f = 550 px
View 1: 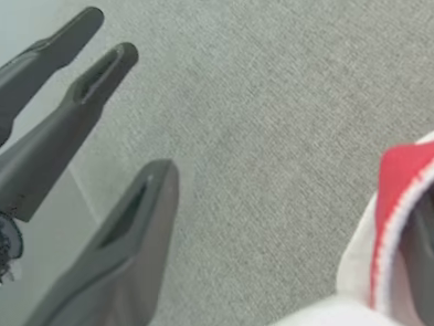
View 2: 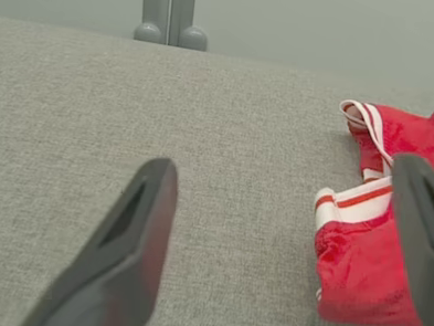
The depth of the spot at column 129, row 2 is 68.4cm.
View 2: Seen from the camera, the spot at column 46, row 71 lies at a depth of 35.8cm.
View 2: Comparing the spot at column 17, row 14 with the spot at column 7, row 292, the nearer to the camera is the spot at column 7, row 292.
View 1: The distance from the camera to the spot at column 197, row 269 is 29.0cm.
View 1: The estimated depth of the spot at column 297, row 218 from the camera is 25.0cm.
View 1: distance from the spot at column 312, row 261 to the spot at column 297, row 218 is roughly 2.0cm
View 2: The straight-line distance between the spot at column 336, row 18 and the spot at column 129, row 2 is 26.2cm.
